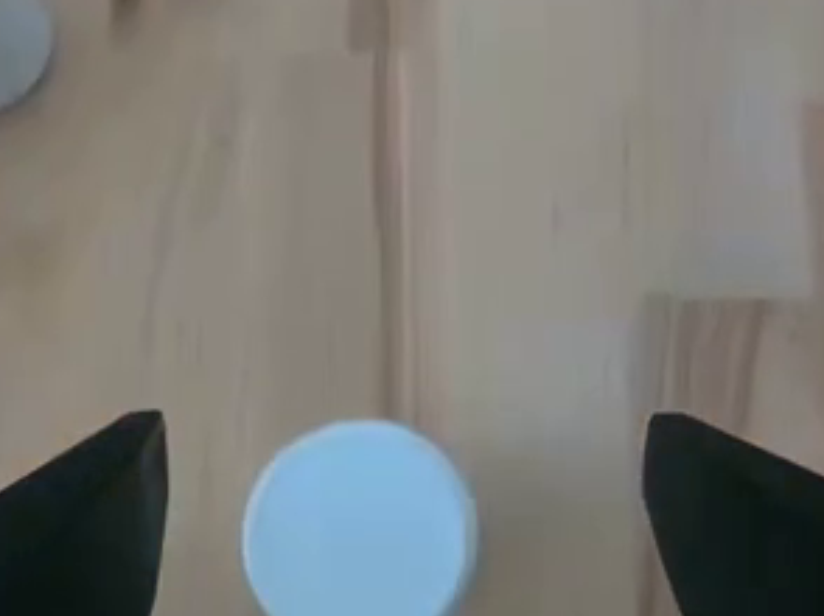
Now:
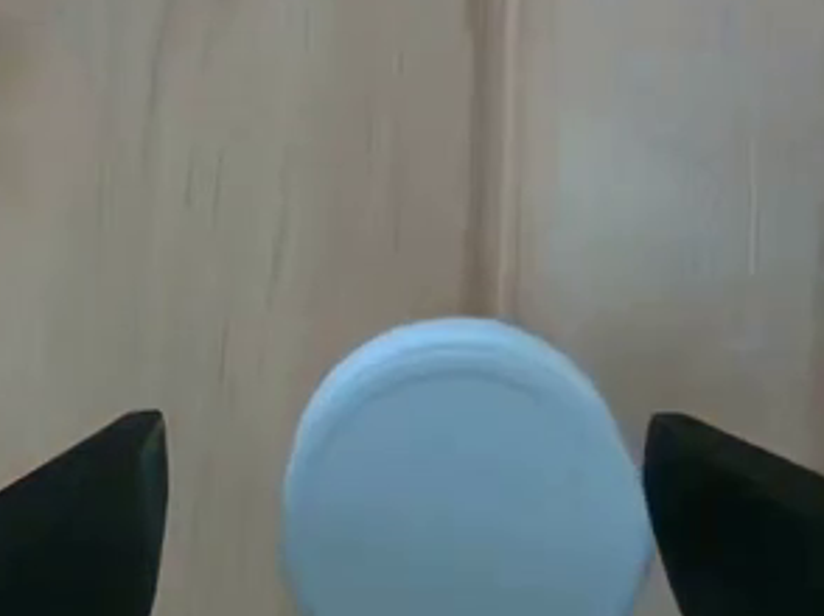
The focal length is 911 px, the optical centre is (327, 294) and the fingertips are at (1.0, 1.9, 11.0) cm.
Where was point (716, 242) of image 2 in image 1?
[556, 371]
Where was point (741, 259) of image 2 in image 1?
[574, 382]
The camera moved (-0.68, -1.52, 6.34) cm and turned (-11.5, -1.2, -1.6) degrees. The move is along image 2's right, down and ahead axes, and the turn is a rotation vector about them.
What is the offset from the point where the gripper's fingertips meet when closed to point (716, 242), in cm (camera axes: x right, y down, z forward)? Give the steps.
Same point in image 1: (556, 371)
Lens distortion: small
Without the rotation = (556, 371) rotated by (11.5, 1.2, 1.6) degrees = (577, 194)
Disparity in x = 577 − 716 = -139 px
Pixels from centre = 577 − 327 = 250 px
Depth = (focal length × move right − pixels from centre × move ahead) ÷ disparity = (911 × (-0.68) − 250 × 6.34) ÷ (-139) = (-619.48 − 1585) ÷ (-139) = -2204.48 ÷ (-139) = 15.9 cm
Right of the camera = (x − centre x) × depth ÷ focal length = (716 − 327) × 15.9 ÷ 911 = 6.8 cm
Down from the camera = (y − centre y) × depth ÷ focal length = (242 − 294) × 15.9 ÷ 911 = -0.9 cm
From the fingertips = (right, down, depth) − fingertips = (6.8, -0.9, 15.9) − (1.0, 1.9, 11.0) = (5.8, -2.8, 4.9) cm
Between the fingers? no
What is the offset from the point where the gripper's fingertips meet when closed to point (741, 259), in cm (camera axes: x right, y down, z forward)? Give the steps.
Same point in image 1: (574, 382)
Lens distortion: small
Without the rotation = (574, 382) rotated by (11.5, 1.2, 1.6) degrees = (595, 206)
Disparity in x = 595 − 741 = -146 px
Pixels from centre = 595 − 327 = 268 px
Depth = (focal length × move right − pixels from centre × move ahead) ÷ disparity = (911 × (-0.68) − 268 × 6.34) ÷ (-146) = (-619.48 − 1699.12) ÷ (-146) = -2318.6 ÷ (-146) = 15.9 cm
Right of the camera = (x − centre x) × depth ÷ focal length = (741 − 327) × 15.9 ÷ 911 = 7.2 cm
Down from the camera = (y − centre y) × depth ÷ focal length = (259 − 294) × 15.9 ÷ 911 = -0.6 cm
From the fingertips = (right, down, depth) − fingertips = (7.2, -0.6, 15.9) − (1.0, 1.9, 11.0) = (6.2, -2.5, 4.9) cm
Between the fingers? no
